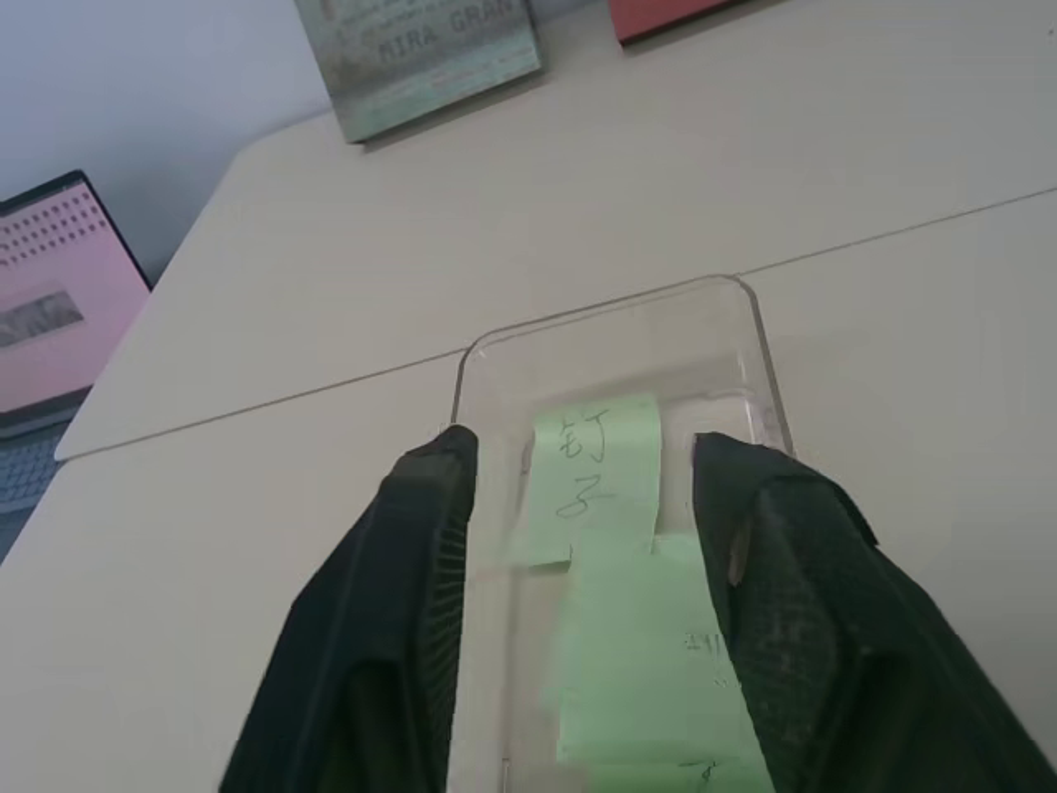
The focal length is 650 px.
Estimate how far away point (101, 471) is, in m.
0.372
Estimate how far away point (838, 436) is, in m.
0.209
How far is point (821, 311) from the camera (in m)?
0.245
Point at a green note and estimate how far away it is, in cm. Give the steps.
Position in the image: (597, 450)
Edges: (529, 480), (658, 480)
Apparent span = 658 − 529 = 129 px
Actual span ≈ 4.8 cm
Depth = focal length × actual span / apparent span = 650 × 4.8 / 129 = 24.2 cm
